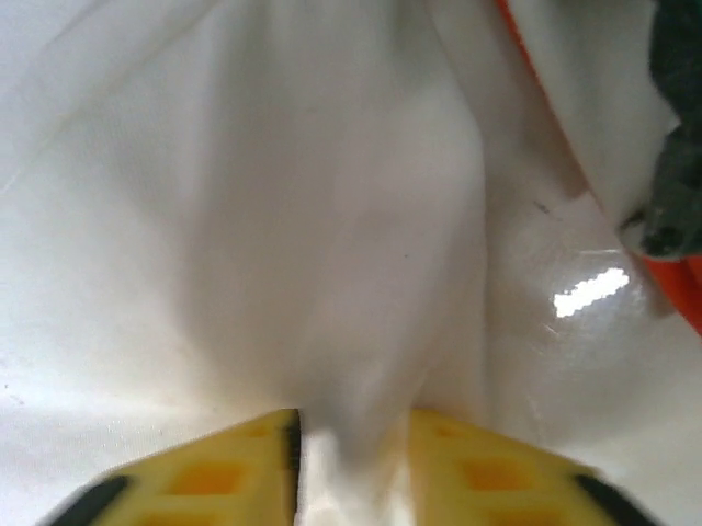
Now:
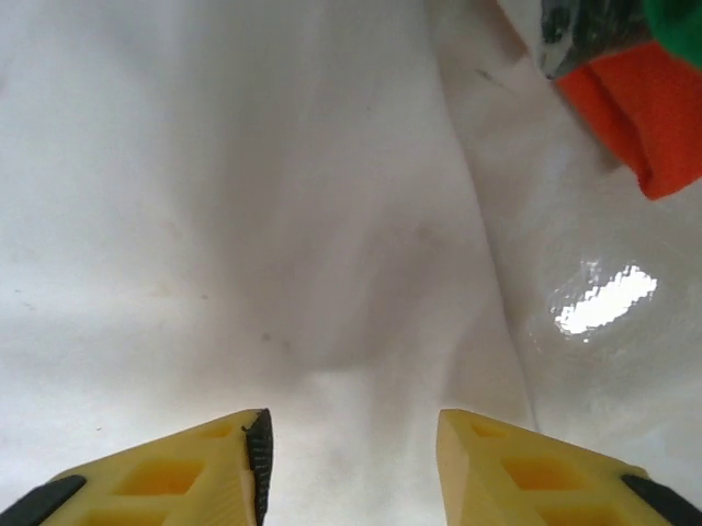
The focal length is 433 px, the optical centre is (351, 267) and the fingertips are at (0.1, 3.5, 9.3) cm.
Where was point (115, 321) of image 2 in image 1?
[115, 424]
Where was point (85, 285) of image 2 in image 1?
[81, 387]
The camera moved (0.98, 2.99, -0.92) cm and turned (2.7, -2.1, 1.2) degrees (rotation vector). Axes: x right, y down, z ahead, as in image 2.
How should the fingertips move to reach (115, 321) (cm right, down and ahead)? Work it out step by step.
In image 1: (115, 424)
Lens distortion: small
Without the rotation = (115, 424) rotated by (-2.7, 2.1, -1.2) degrees = (135, 449)
Shift in y = 449 - 321 = 128 px
Pixels from centre = 449 - 267 = 182 px
Depth = (focal length * move down - pixels from centre * move ahead) / shift = (433 * 2.99 - 182 * (-0.92)) / 128 = (1294.67 - (-167.44)) / 128 = 1462.11 / 128 = 11.4 cm
Right of the camera = (x - centre x) * depth / focal length = (115 - 351) * 11.4 / 433 = -6.2 cm
Down from the camera = (y - centre y) * depth / focal length = (321 - 267) * 11.4 / 433 = 1.4 cm
From the fingertips = (right, down, depth) - fingertips = (-6.2, 1.4, 11.4) - (0.1, 3.5, 9.3) = (-6.3, -2.1, 2.1) cm
Between the fingers? no
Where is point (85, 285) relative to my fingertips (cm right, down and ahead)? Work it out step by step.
In image 1: (81, 387)
Lens distortion: small
Without the rotation = (81, 387) rotated by (-2.7, 2.1, -1.2) degrees = (102, 412)
Shift in y = 412 - 285 = 127 px
Pixels from centre = 412 - 267 = 145 px
Depth = (focal length * move down - pixels from centre * move ahead) / shift = (433 * 2.99 - 145 * (-0.92)) / 127 = (1294.67 - (-133.4)) / 127 = 1428.07 / 127 = 11.2 cm
Right of the camera = (x - centre x) * depth / focal length = (85 - 351) * 11.2 / 433 = -6.9 cm
Down from the camera = (y - centre y) * depth / focal length = (285 - 267) * 11.2 / 433 = 0.5 cm
From the fingertips = (right, down, depth) - fingertips = (-6.9, 0.5, 11.2) - (0.1, 3.5, 9.3) = (-7.0, -3.0, 1.9) cm
Between the fingers? no
